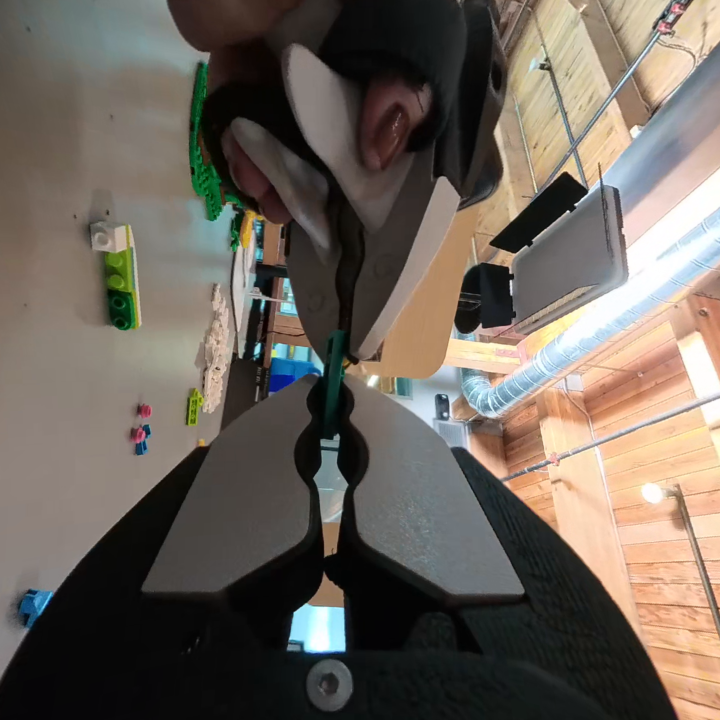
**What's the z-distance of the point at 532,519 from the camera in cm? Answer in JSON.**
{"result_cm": 7.6}

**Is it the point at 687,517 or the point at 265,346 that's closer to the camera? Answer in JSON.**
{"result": "point at 265,346"}

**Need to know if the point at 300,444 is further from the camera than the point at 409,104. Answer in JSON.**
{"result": false}

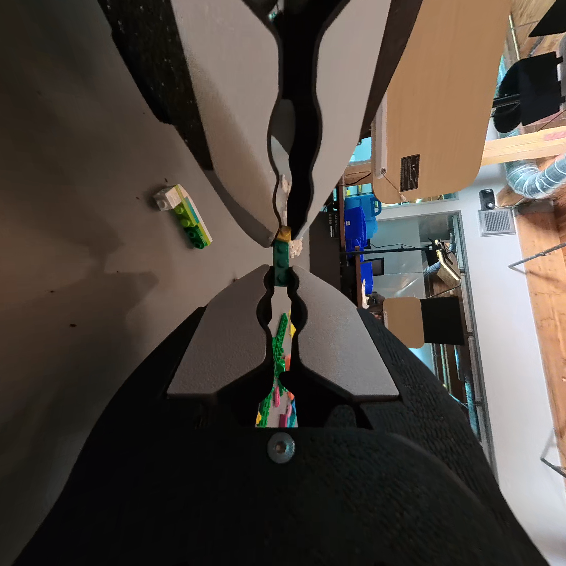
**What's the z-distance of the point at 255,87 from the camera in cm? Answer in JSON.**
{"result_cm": 7.0}

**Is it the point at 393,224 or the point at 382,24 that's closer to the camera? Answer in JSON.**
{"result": "point at 382,24"}

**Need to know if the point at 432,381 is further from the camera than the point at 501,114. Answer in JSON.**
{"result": false}

